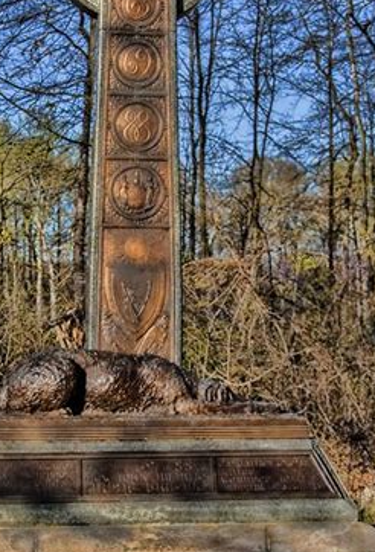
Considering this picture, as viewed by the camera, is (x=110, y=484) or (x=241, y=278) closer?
(x=110, y=484)

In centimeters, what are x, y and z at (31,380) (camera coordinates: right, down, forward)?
(-78, 52, 468)

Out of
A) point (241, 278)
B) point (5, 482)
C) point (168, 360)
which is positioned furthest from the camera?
point (241, 278)

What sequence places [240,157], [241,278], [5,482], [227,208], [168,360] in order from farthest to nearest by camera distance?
[240,157], [227,208], [241,278], [168,360], [5,482]

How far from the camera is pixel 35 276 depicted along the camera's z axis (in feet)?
34.1

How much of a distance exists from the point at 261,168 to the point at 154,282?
10435 mm

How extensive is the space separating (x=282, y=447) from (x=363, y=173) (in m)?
12.0

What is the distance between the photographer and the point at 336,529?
179 inches

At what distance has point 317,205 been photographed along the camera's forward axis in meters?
13.8

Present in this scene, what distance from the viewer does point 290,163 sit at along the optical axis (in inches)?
798

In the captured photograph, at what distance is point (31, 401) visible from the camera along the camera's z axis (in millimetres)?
4652

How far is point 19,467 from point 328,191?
13594 millimetres

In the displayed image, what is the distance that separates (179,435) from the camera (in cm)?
465

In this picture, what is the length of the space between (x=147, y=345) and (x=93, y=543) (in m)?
1.50

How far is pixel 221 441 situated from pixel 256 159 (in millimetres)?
12266

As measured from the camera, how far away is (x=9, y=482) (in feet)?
14.4

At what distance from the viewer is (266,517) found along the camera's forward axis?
4520mm

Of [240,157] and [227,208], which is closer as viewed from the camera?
[227,208]

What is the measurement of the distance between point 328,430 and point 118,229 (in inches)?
194

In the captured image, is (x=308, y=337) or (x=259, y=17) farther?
(x=259, y=17)

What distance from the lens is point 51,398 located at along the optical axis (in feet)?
15.3

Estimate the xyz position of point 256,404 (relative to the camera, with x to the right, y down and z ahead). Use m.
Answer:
(0.36, 0.67, 4.95)

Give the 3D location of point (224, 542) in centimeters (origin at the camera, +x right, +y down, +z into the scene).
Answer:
(17, 124, 441)
